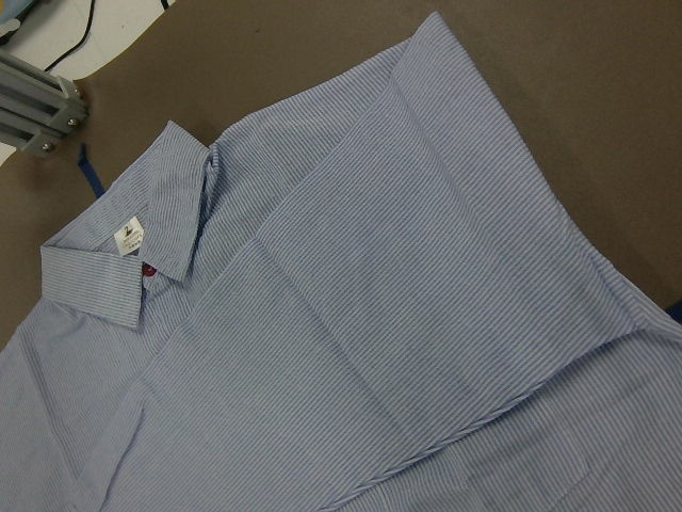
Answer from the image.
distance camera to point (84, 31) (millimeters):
590
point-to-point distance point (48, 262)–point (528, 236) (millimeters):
378
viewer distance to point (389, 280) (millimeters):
313
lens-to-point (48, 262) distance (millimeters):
414
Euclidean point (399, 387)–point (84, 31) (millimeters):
570
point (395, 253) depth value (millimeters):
314
